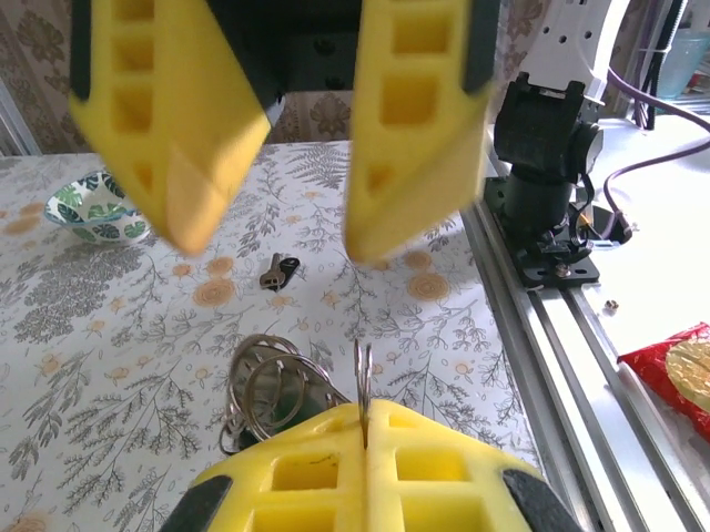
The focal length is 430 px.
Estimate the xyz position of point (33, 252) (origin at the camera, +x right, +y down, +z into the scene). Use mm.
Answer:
(-364, -16, 479)

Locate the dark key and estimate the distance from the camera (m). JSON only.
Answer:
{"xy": [284, 267], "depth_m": 0.431}

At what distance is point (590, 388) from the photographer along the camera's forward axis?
31.1 centimetres

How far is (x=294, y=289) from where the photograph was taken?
41.0cm

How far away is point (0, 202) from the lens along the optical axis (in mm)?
574

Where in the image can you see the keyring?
(362,371)

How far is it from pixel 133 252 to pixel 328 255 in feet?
0.710

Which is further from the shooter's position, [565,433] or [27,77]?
[27,77]

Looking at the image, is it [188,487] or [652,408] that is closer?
[188,487]

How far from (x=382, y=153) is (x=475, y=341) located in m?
0.296

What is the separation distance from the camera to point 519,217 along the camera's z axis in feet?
1.425

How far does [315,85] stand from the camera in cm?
14.4

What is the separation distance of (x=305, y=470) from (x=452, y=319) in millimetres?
308

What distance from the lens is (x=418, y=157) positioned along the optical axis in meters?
0.078

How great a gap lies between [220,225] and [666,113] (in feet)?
2.372

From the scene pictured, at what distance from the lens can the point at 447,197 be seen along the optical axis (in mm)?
89

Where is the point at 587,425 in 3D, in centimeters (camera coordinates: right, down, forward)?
(15.4, 10.7, 28.9)

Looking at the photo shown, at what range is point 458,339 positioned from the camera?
35.2cm

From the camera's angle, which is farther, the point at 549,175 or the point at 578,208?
the point at 578,208
